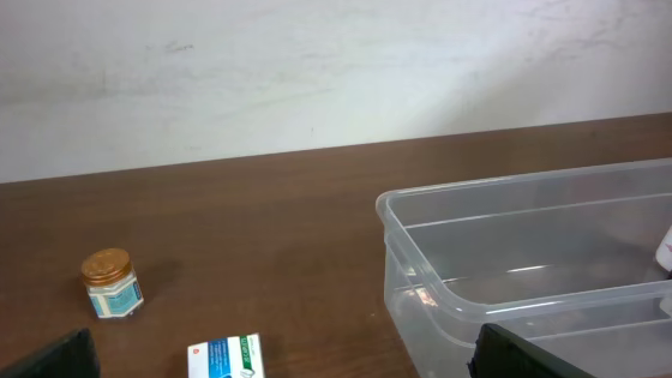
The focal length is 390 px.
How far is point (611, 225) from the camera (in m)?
0.348
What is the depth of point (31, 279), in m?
0.383
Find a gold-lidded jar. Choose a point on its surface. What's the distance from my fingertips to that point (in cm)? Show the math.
Where the fingertips would meet: pixel (285, 347), depth: about 9.5 cm
Gold-lidded jar: pixel (111, 285), depth: about 31.1 cm
Forward = object depth - fingertip depth = 31.1 - 9.5 = 21.6 cm
Right of the fingertips: about -14.2 cm
Down from the fingertips: about 2.6 cm
Distance = sqrt(forward^2 + right^2 + down^2) = sqrt(21.6^2 + (-14.2)^2 + 2.6^2) = 26.0 cm
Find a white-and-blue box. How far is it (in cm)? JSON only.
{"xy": [225, 376], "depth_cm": 24.9}
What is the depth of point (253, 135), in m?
0.601
